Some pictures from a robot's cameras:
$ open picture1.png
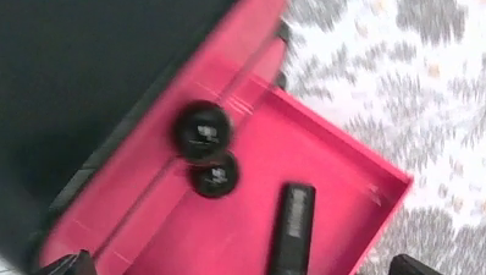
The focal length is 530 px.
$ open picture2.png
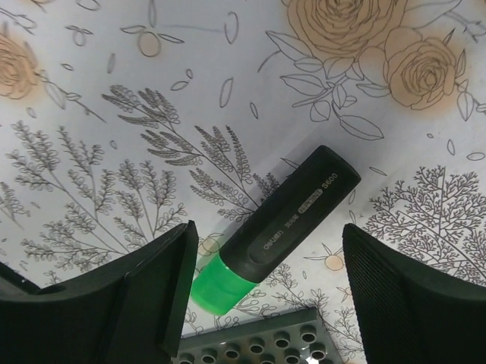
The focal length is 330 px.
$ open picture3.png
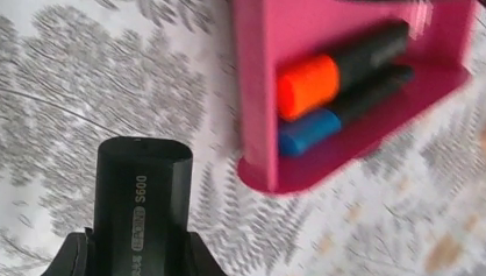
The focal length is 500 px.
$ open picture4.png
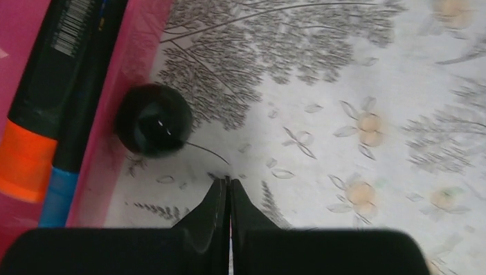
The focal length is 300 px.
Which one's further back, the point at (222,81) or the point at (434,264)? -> The point at (434,264).
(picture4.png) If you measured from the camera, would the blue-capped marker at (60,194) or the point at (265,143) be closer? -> The blue-capped marker at (60,194).
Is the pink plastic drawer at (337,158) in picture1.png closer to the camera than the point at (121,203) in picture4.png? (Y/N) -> N.
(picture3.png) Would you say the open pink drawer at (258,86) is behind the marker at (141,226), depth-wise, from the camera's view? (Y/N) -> Y.
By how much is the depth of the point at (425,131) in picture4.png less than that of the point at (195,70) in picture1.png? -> 8.4 centimeters.
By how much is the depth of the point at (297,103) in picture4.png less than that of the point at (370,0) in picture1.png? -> 30.7 centimeters.
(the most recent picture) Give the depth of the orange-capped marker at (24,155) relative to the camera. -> 12.2 centimeters.
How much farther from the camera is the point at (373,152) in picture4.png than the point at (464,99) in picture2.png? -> 2.7 centimeters.
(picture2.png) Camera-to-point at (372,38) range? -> 11.8 centimeters.
